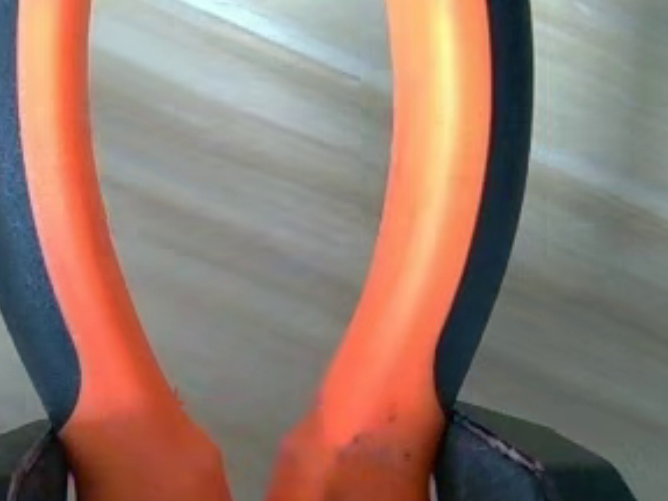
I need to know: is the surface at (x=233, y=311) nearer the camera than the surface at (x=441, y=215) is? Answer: nope
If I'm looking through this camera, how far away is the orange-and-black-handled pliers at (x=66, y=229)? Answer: 81 millimeters
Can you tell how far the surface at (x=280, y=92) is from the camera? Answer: 154 millimeters
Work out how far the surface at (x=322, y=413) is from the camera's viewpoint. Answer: 90 millimeters
